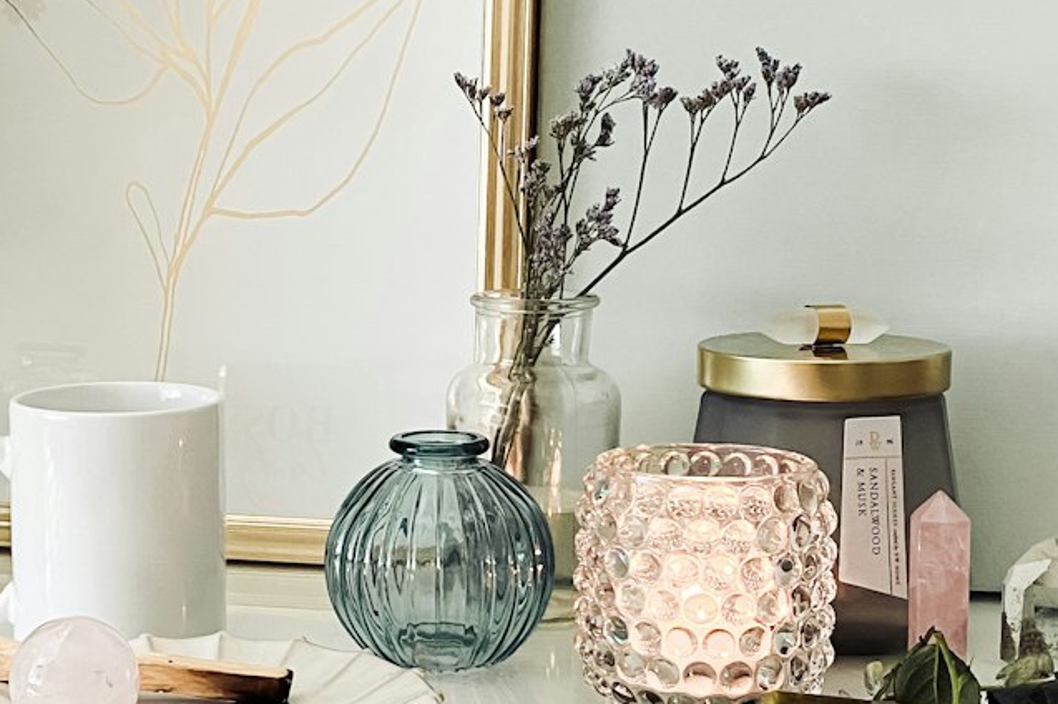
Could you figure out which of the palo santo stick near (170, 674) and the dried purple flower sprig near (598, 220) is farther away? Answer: dried purple flower sprig
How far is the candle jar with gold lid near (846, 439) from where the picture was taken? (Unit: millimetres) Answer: 1142
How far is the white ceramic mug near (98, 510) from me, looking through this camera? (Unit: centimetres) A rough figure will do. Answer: 107
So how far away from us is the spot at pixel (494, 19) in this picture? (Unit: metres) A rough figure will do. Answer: 1.26
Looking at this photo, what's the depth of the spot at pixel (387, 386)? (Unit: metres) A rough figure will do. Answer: 1.30
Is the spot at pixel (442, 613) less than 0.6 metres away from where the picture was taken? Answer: No.
